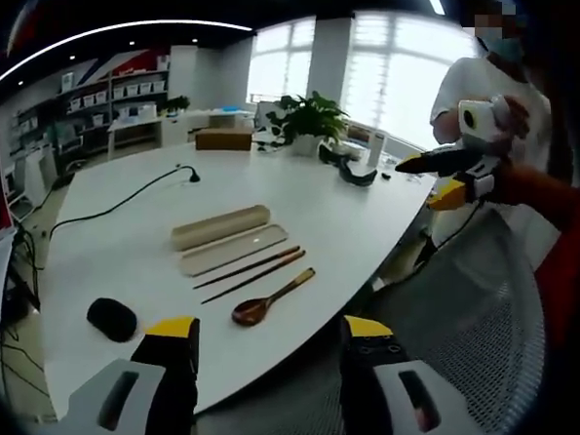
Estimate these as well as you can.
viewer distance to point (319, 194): 0.702 m
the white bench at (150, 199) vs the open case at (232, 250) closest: The open case
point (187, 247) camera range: 0.382 m
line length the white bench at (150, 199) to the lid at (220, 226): 0.288 m
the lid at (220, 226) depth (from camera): 0.441 m
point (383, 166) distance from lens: 1.314 m
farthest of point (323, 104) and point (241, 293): Point (323, 104)
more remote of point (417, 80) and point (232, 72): Point (232, 72)
